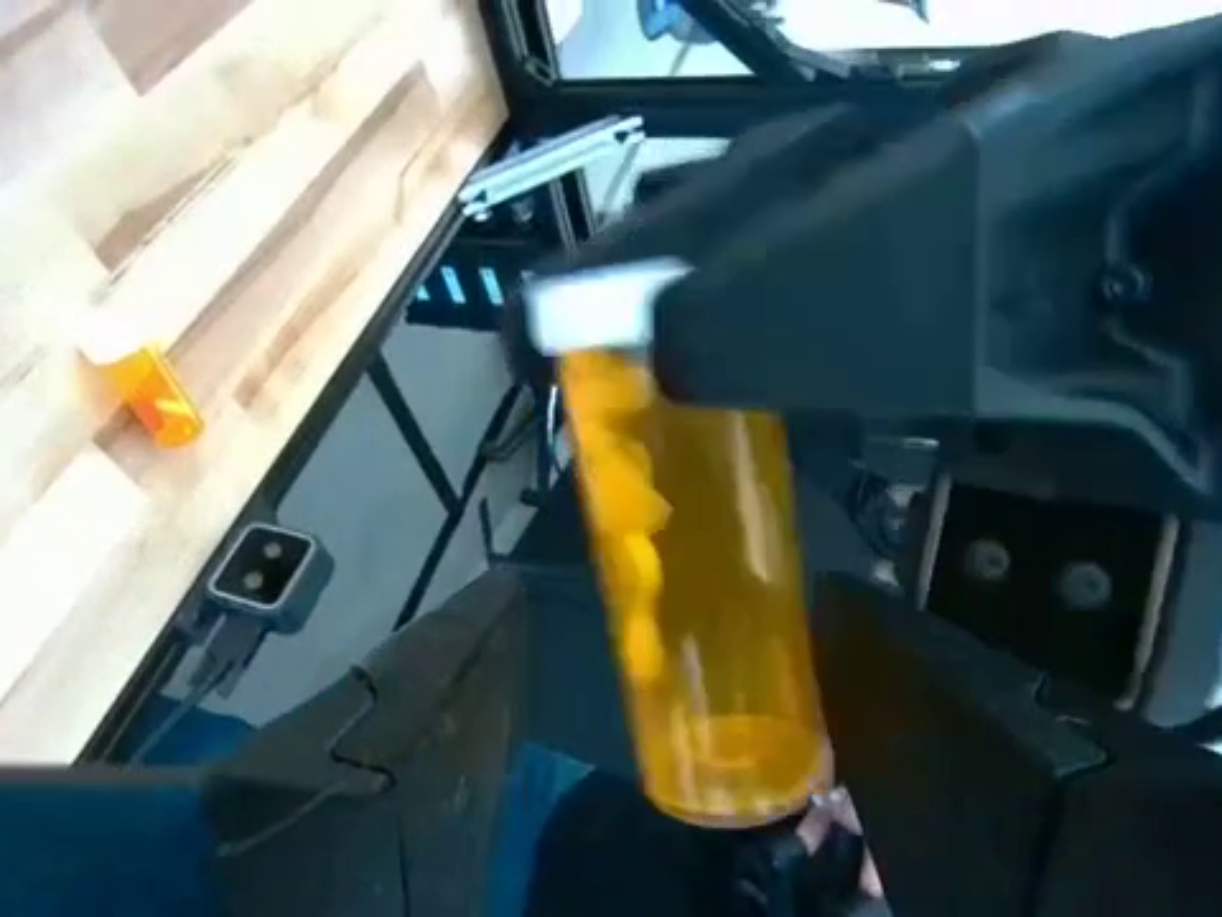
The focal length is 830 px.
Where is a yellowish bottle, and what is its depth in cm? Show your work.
Pixel: (686, 467)
Edges: (607, 599), (797, 563)
Apparent size = √((797 − 607)² + (599 − 563)²) = 193 px
Actual size ≈ 2.4 cm
Distance = focal length × actual size ÷ apparent size = 830 × 2.4 ÷ 193 = 10.3 cm
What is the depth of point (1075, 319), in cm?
10.9
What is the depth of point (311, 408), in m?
0.48
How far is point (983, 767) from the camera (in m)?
0.07
